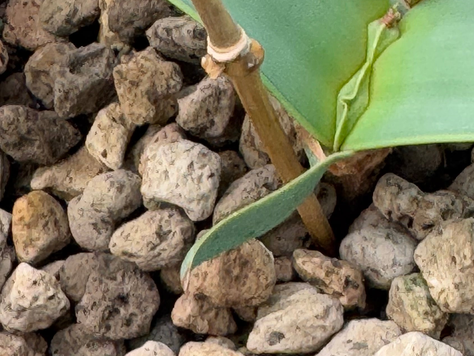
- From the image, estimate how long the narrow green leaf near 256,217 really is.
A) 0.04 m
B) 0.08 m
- A
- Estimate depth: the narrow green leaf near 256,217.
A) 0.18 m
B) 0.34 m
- B
